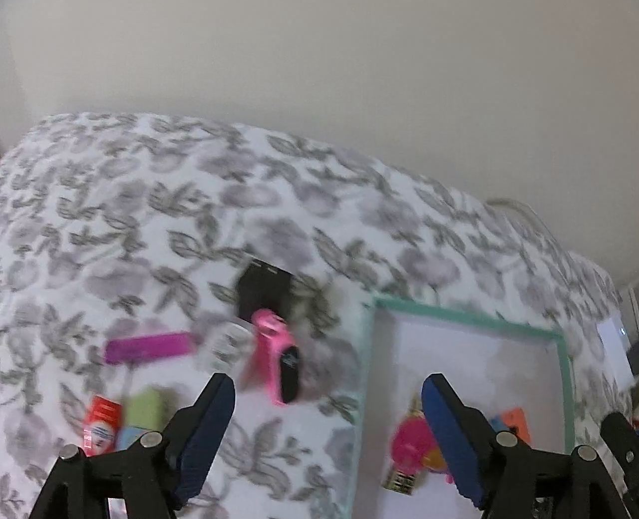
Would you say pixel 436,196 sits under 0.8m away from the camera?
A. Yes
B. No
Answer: A
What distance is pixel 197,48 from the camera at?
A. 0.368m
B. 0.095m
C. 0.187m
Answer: A
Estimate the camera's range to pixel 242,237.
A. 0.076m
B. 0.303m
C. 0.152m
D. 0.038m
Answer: B
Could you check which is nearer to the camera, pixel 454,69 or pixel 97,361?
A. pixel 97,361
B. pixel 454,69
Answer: A
